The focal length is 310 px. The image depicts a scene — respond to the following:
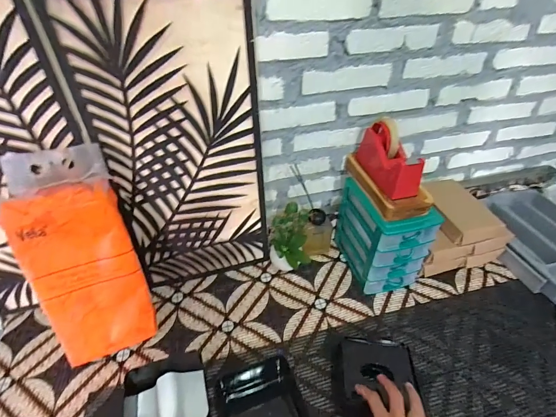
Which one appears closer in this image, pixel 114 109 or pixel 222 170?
pixel 114 109

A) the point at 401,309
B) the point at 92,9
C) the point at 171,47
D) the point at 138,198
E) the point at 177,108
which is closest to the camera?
the point at 92,9

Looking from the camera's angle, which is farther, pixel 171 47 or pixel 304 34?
pixel 304 34

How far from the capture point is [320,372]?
1.970 feet

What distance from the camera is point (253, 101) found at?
0.575 meters

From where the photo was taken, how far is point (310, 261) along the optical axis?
80.5 centimetres

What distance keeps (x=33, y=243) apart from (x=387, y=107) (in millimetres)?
714

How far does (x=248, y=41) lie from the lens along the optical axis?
1.699 ft

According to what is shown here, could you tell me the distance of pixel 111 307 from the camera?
0.586 meters

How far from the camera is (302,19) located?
1.747 feet

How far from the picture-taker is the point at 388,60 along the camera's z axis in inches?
24.66

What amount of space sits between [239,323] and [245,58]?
52.7cm

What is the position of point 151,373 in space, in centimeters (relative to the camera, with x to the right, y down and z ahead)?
(-22.3, 29.0, 55.1)

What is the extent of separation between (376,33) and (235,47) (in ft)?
0.877

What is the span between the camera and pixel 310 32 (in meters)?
0.549

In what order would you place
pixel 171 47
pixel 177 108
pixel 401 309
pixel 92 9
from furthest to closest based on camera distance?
1. pixel 401 309
2. pixel 177 108
3. pixel 171 47
4. pixel 92 9

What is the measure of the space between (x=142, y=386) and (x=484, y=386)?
61.0cm

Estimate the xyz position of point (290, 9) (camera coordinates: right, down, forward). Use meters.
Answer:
(0.020, -0.326, 0.516)

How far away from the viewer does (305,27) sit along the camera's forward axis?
0.541 metres

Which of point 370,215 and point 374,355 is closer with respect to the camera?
point 374,355

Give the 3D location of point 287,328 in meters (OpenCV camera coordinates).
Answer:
(0.019, 0.257, 0.669)

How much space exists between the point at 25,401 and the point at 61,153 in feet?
1.482

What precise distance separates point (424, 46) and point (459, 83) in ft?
0.456
